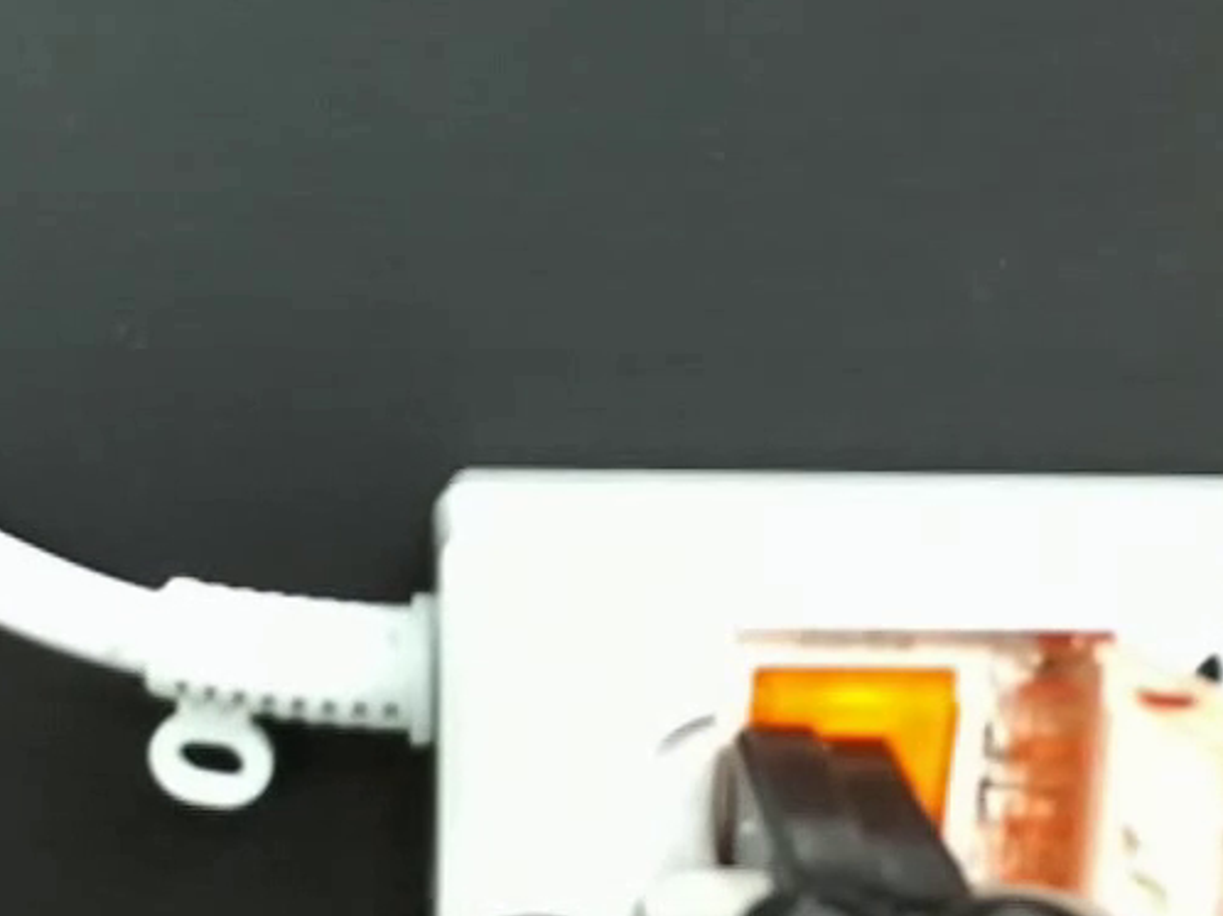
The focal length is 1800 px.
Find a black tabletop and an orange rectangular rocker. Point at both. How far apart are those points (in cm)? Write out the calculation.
Black tabletop: pixel (1130, 128), depth ≈ 19.2 cm
Orange rectangular rocker: pixel (882, 703), depth ≈ 18.2 cm
Difference across the image ≈ 6.7 cm
Depth difference = 19.2 - 18.2 = 1.0 cm
Straight-line distance = √(difference across the image² + depth difference²) = √(6.7² + 1.0²) = 6.8 cm
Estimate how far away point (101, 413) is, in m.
0.197
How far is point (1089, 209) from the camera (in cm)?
19.4
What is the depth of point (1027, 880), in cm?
18.1
